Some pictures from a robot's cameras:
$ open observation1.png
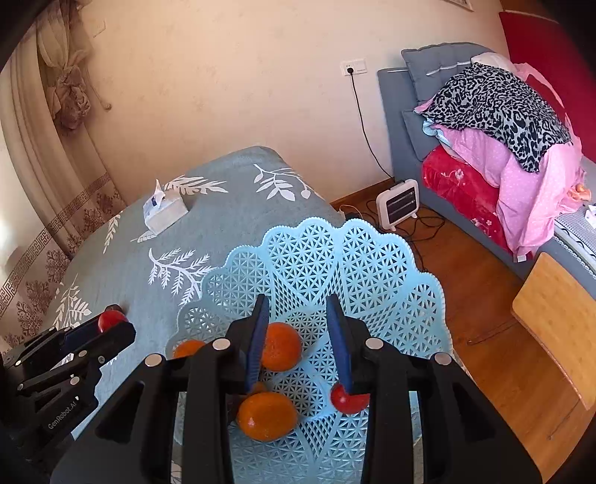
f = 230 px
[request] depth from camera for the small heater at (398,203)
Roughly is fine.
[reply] 1.21 metres
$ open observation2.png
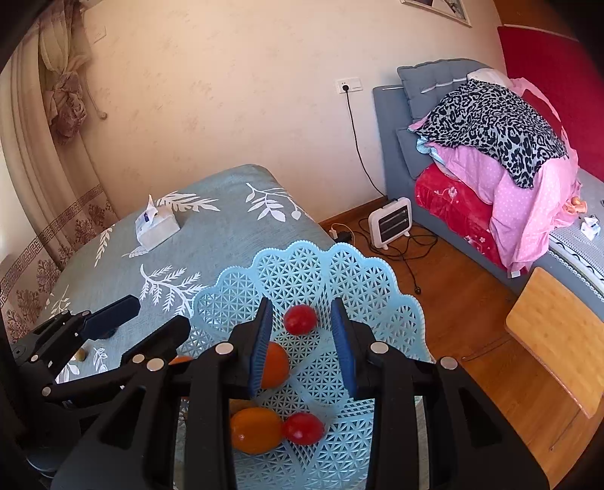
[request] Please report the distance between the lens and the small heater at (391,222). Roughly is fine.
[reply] 1.27 metres
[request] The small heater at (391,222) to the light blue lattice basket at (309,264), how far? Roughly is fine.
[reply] 1.19 metres
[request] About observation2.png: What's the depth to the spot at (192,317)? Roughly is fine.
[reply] 0.21 metres
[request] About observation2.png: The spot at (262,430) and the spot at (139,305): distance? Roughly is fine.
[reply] 0.13 metres
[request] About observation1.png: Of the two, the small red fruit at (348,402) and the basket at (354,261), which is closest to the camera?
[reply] the small red fruit
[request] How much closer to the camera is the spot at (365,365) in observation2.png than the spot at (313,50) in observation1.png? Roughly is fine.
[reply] 0.87 metres
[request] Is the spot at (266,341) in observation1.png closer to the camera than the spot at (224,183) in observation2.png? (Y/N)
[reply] Y
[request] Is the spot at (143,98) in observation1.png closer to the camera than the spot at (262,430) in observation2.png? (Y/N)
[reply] N
